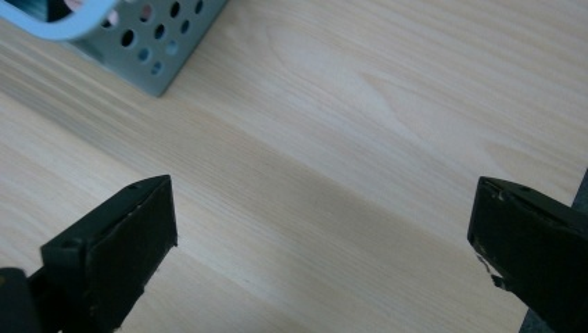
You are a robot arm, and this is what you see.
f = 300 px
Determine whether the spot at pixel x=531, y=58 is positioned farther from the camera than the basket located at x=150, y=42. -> yes
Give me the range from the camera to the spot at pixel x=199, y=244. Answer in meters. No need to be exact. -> 0.18 meters
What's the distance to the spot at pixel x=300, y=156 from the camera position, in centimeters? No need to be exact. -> 18 centimeters
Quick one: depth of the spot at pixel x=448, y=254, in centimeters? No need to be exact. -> 17 centimeters
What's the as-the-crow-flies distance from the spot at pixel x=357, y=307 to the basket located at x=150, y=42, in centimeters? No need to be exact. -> 18 centimeters
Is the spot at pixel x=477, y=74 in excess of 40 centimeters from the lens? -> no
